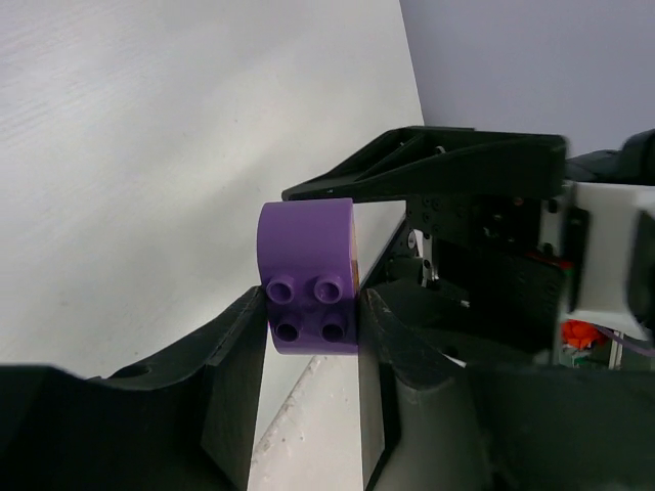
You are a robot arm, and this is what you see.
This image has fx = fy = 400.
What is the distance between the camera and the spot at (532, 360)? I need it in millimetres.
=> Around 178 millimetres
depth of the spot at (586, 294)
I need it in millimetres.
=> Around 167 millimetres
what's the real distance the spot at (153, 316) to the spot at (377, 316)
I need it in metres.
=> Around 0.251 metres
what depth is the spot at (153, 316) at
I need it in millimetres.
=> Around 312 millimetres
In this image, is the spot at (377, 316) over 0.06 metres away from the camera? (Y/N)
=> Y
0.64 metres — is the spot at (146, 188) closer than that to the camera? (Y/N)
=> Y
